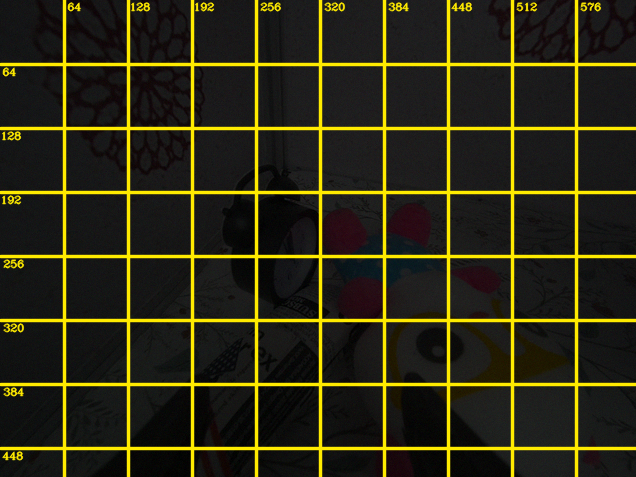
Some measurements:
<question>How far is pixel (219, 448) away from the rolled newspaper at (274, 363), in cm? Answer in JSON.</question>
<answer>{"answer_cm": 5.0}</answer>
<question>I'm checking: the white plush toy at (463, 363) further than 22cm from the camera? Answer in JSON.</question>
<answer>{"answer": false}</answer>
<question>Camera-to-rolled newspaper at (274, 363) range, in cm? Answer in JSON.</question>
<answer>{"answer_cm": 17.4}</answer>
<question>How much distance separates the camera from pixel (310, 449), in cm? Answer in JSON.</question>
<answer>{"answer_cm": 16.9}</answer>
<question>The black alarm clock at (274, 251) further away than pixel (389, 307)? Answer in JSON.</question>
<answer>{"answer": true}</answer>
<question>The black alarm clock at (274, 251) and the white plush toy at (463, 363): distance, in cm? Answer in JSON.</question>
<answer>{"answer_cm": 13.9}</answer>
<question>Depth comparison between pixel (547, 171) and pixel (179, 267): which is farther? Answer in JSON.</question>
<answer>{"answer": "pixel (547, 171)"}</answer>
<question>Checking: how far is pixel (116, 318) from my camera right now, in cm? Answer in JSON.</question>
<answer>{"answer_cm": 27.3}</answer>
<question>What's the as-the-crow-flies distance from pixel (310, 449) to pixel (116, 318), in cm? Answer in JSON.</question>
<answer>{"answer_cm": 23.5}</answer>
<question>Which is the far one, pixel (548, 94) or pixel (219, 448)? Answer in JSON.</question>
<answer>{"answer": "pixel (548, 94)"}</answer>
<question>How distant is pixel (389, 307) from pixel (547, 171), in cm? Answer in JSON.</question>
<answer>{"answer_cm": 39.0}</answer>
